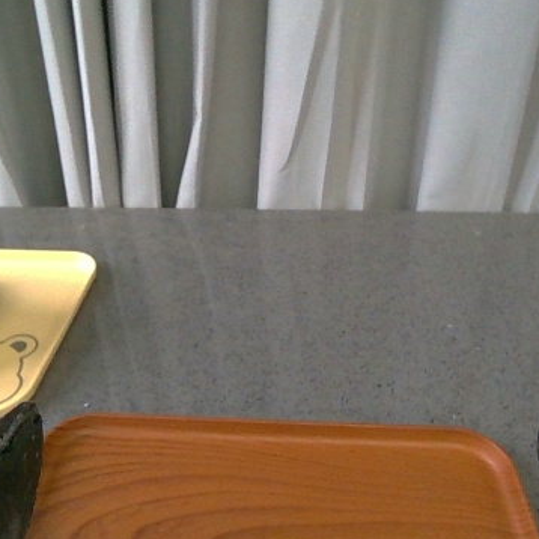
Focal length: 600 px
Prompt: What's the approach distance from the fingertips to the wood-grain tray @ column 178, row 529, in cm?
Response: 15.6

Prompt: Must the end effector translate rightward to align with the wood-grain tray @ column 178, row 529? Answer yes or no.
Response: No

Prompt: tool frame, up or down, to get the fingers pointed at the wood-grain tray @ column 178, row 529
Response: down

